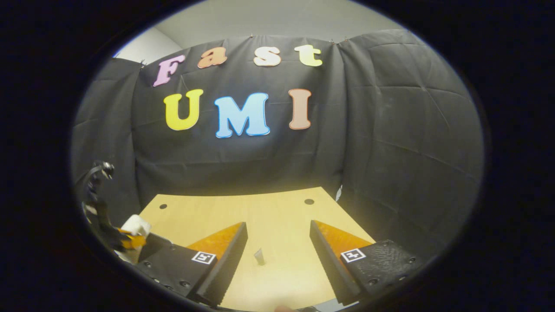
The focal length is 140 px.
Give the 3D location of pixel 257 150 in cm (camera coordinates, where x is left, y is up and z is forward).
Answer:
(13.0, 6.9, 89.1)

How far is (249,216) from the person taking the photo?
1.903 feet

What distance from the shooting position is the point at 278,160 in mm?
933

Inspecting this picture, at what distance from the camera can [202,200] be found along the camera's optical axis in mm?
672

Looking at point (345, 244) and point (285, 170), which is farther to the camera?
point (285, 170)

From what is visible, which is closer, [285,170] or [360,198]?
[360,198]

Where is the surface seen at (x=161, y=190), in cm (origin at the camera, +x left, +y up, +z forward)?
(93.5, -28.4, 79.3)

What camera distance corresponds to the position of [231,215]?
583 millimetres

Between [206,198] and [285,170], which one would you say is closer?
[206,198]

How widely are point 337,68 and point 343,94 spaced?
235 millimetres

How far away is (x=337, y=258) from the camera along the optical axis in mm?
68

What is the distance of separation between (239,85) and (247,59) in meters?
0.22

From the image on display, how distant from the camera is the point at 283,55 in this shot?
0.71 meters

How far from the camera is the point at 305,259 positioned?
13.50 inches

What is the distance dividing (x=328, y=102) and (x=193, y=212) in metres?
1.10

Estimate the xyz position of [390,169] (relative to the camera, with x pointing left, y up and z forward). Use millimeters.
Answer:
(-567, -55, 532)

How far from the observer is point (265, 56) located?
2.195 ft

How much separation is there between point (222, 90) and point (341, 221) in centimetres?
104.7

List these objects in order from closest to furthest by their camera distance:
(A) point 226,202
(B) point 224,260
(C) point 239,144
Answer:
(B) point 224,260 < (A) point 226,202 < (C) point 239,144

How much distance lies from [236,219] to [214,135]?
59.1 cm

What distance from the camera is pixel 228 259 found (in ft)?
0.24

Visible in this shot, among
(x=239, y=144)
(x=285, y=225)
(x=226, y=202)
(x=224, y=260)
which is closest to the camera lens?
(x=224, y=260)

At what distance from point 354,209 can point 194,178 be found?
3.641 feet
